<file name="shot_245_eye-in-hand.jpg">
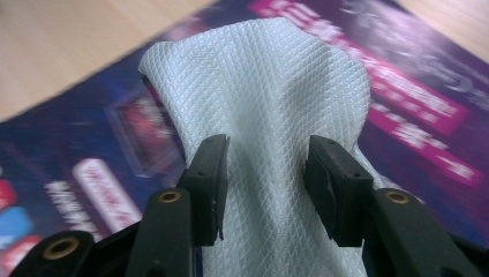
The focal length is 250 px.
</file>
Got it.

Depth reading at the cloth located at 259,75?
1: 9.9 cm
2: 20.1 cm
1: 9.9 cm
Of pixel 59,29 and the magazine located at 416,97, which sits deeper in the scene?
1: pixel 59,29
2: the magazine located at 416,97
1: pixel 59,29
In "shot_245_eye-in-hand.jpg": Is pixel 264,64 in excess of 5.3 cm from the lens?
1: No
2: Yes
2: Yes
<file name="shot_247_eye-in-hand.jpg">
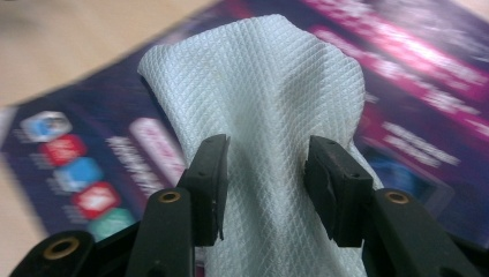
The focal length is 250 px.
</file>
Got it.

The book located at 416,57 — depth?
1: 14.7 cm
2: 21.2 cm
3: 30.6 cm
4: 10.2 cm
1: 14.7 cm
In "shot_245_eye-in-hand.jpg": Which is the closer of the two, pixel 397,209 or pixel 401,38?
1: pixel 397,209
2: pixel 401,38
1: pixel 397,209
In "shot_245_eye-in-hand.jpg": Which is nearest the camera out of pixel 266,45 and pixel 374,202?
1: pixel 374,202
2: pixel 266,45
1: pixel 374,202
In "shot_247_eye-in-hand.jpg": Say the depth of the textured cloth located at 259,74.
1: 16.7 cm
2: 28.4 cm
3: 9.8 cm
3: 9.8 cm
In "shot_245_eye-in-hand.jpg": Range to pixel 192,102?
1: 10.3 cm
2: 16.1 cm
1: 10.3 cm
